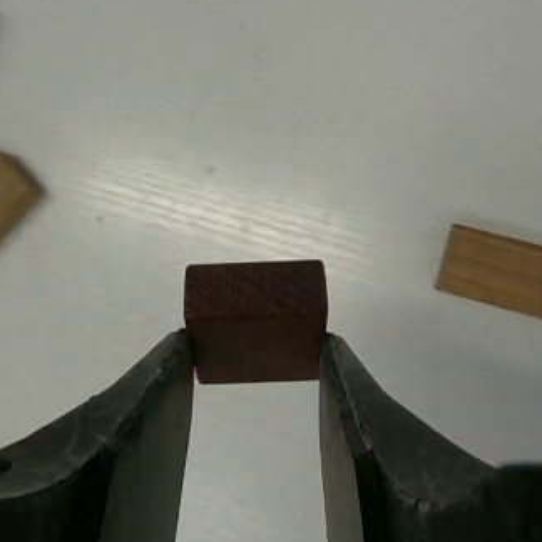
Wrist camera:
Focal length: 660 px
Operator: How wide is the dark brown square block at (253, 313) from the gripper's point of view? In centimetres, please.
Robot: 2.8 cm
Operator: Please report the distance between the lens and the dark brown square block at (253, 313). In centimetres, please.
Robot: 13.4 cm
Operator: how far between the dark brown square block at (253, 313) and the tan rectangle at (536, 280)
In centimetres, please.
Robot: 18.1 cm
